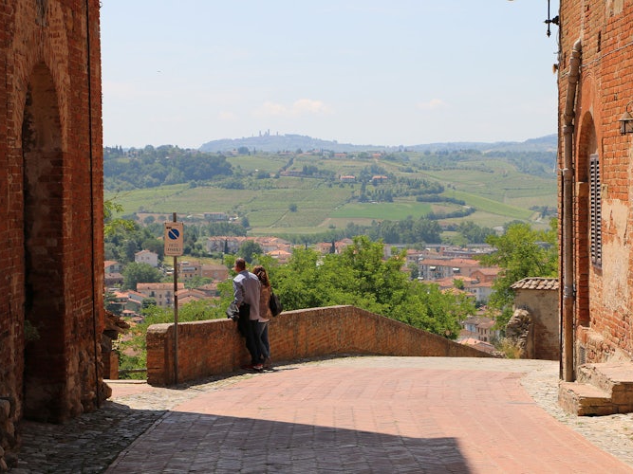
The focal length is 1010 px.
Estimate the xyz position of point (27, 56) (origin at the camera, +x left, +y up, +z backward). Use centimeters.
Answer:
(261, 164, -917)

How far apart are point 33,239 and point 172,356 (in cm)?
354

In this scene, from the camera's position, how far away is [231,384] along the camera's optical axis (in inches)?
544

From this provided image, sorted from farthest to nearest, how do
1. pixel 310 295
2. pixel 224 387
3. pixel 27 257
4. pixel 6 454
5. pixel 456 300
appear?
1. pixel 456 300
2. pixel 310 295
3. pixel 224 387
4. pixel 27 257
5. pixel 6 454

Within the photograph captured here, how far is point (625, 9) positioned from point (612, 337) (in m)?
4.08

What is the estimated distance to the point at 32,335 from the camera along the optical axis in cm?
1002

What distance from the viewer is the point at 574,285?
1469 cm

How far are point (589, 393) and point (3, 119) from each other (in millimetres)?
6676

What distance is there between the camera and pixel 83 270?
36.1 feet

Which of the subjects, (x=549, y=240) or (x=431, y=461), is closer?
(x=431, y=461)

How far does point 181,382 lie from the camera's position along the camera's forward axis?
13.5m

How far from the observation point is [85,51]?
11.3 meters

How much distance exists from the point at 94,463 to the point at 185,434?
1383 mm

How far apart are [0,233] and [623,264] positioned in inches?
294

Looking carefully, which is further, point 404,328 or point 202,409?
point 404,328

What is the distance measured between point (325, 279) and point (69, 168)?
2886 centimetres

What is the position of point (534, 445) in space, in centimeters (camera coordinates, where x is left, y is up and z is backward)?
(-200, -191, -920)

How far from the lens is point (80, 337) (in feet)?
35.6

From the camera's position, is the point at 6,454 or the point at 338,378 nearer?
the point at 6,454

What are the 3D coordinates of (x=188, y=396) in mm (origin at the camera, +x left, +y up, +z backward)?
(1590, -1985, -12539)

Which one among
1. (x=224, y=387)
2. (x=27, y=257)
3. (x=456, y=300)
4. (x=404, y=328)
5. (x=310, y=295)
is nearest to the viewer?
(x=27, y=257)

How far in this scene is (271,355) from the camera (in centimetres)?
1662

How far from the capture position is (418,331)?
84.2 ft
